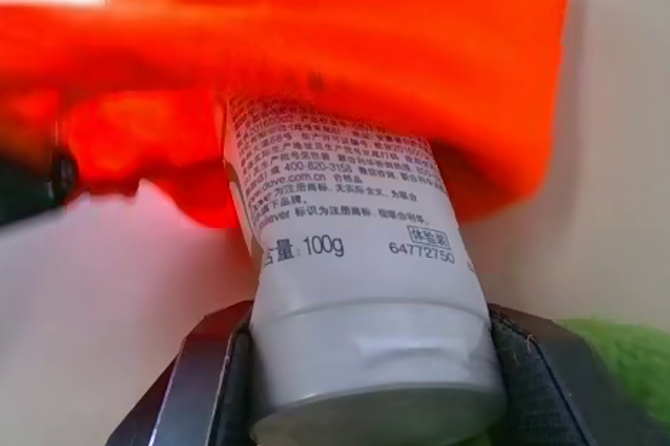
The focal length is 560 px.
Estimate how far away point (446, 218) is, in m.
0.10
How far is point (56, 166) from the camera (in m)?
0.09
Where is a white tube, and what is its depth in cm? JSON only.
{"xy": [369, 317], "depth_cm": 7.8}
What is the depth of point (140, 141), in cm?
12.5
